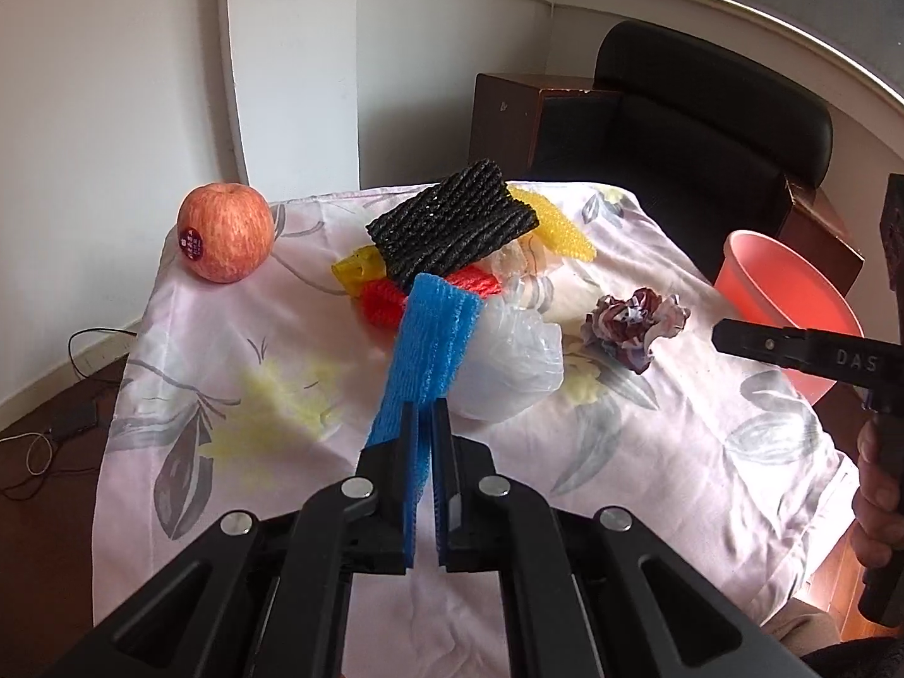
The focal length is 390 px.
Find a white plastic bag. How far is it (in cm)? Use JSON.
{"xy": [511, 360], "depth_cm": 18.5}
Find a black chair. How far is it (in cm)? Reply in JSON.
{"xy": [713, 95], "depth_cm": 76.1}
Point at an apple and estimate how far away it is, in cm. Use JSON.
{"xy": [225, 232], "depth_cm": 25.2}
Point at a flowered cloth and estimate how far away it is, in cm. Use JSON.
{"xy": [650, 455], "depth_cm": 19.4}
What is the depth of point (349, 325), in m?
0.261
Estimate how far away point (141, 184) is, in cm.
64.2
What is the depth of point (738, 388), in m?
0.227
